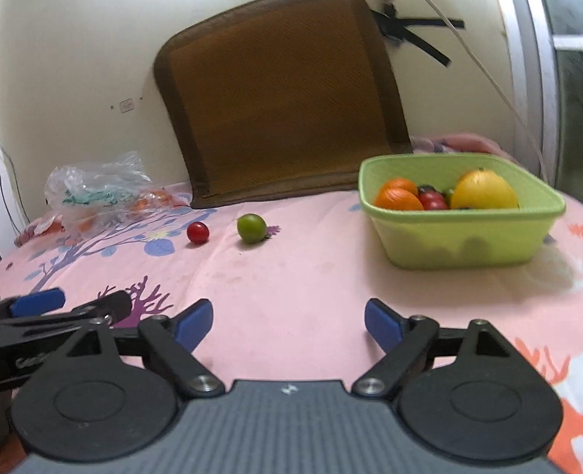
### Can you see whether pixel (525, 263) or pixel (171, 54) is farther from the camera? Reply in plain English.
Pixel (171, 54) is deeper.

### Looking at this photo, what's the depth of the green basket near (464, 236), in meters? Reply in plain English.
Estimated at 0.160 meters.

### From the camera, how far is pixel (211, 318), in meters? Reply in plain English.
Maybe 0.132 meters.

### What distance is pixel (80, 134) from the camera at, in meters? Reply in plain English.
The depth is 0.471 meters.

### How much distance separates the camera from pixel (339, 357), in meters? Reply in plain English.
Somewhere near 0.144 meters.

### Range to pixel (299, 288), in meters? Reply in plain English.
It's roughly 0.206 meters from the lens.

